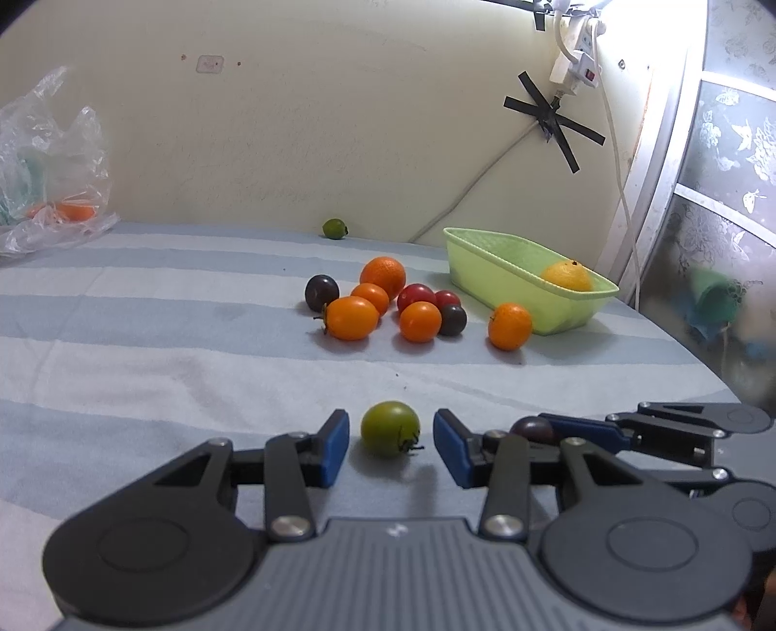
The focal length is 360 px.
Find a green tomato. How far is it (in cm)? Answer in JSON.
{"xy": [389, 428], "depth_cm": 14.9}
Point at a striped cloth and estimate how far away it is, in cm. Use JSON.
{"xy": [146, 350], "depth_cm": 17.8}
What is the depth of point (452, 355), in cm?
25.3
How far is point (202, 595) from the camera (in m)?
0.04
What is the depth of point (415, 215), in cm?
51.1
